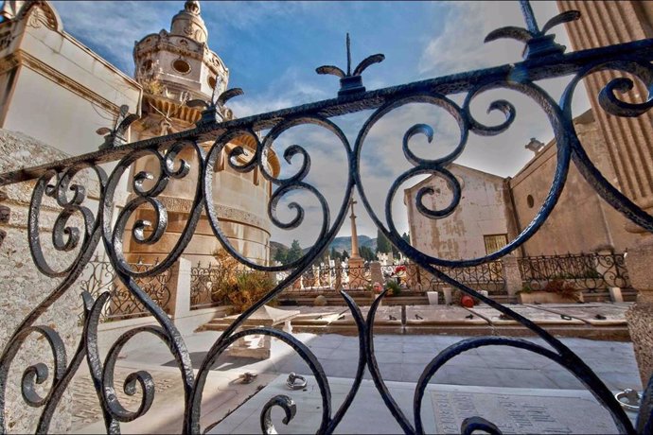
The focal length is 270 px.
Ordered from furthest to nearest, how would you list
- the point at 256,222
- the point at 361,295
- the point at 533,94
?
the point at 256,222 > the point at 361,295 > the point at 533,94

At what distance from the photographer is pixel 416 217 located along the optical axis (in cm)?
1641

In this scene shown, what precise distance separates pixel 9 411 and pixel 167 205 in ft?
34.7

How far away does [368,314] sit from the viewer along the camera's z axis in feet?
2.57

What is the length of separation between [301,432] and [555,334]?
5664 millimetres

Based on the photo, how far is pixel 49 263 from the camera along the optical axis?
1.51 m

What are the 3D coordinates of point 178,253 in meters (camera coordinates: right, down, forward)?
(-0.53, 0.13, 0.98)

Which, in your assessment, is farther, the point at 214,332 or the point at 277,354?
the point at 214,332

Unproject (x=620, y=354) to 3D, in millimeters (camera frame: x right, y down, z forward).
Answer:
(4335, 2018, 4039)

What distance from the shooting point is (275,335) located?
837mm

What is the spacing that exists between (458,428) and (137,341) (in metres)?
6.31

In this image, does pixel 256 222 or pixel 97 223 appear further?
pixel 256 222

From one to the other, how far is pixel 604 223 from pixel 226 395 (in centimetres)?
1382

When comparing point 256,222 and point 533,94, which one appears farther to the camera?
point 256,222

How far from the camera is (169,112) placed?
11.9 m

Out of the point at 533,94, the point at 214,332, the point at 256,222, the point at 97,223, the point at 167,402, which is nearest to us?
the point at 533,94

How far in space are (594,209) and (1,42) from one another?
17148mm

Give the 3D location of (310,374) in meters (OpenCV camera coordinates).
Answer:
(-0.20, 2.03, 3.55)

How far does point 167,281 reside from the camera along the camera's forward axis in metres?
6.99

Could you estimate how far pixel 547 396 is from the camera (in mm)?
2184

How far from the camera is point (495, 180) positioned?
1736 centimetres

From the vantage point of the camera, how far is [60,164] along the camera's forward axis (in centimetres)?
121

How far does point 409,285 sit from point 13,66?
1382 centimetres
